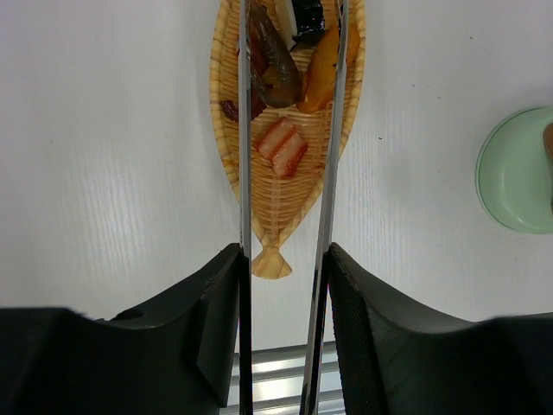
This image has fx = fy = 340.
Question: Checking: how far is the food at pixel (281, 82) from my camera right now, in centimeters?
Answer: 24.2

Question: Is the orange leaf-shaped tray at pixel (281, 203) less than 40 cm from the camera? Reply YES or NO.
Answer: YES

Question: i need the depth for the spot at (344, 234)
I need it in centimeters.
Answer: 29.2

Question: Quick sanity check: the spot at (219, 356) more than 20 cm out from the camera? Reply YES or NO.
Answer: NO

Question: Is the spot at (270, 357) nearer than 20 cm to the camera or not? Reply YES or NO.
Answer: NO

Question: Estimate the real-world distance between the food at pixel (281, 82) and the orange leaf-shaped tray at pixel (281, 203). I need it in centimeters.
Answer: 8.8

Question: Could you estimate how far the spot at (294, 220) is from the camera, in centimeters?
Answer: 23.9

